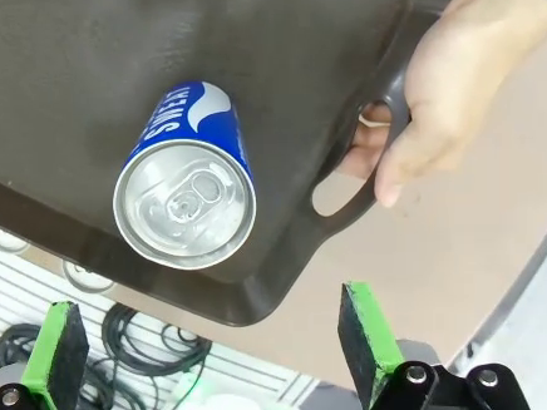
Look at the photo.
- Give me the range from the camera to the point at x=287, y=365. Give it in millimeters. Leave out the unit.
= 603
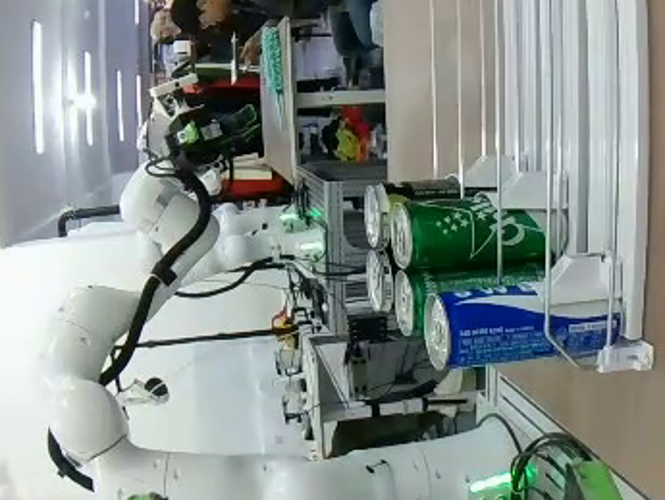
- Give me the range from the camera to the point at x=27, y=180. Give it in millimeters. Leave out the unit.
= 4975
